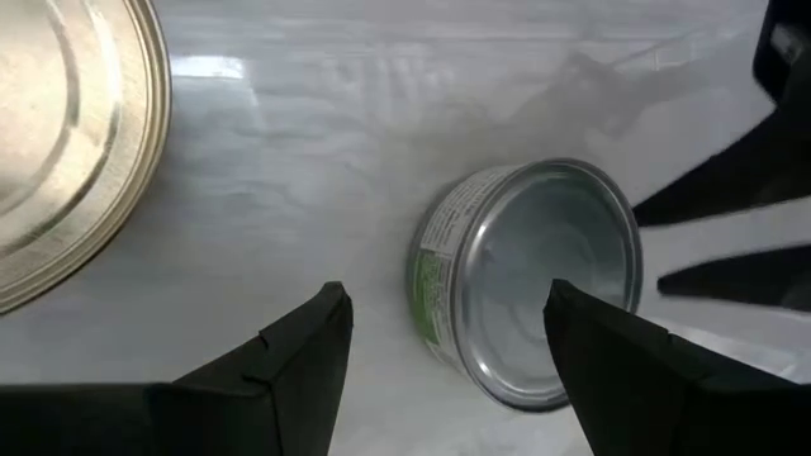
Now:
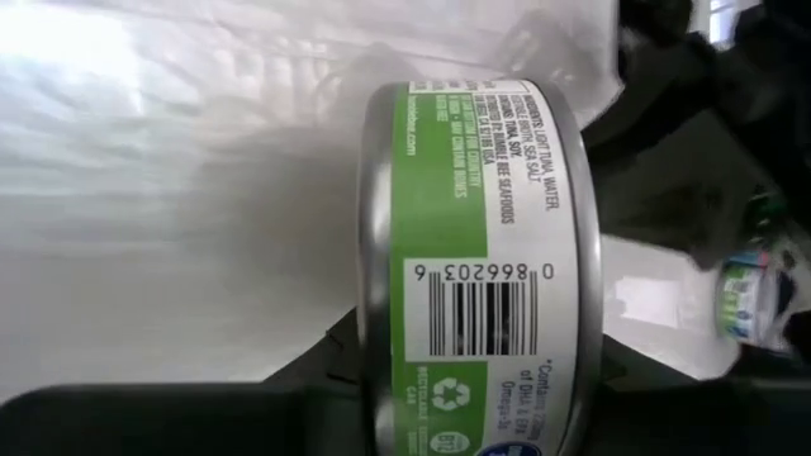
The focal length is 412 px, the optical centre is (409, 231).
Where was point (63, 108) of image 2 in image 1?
[295, 211]
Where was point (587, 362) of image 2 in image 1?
on the gripper
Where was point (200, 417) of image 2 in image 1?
on the gripper
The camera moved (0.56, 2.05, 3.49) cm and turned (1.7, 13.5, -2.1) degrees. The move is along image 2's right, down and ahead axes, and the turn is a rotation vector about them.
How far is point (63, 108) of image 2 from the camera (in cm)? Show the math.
Same point in image 1: (295, 211)
Lens distortion: small
With the camera's turn undone = (295, 211) rotated by (-1.7, -13.5, 2.1) degrees = (182, 215)
Disparity in x = 182 - 63 = 119 px
Pixels from centre = 182 - 409 = -227 px
Depth = (focal length × move right - pixels from centre × move ahead) / disparity = (412 × 0.56 - (-227) × 3.49) / 119 = (230.72 - (-792.23)) / 119 = 1022.95 / 119 = 8.6 cm
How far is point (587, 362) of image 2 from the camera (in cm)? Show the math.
Same point in image 1: it moves with the camera, so can't triangulate
Estimated depth ≈ 5.6 cm
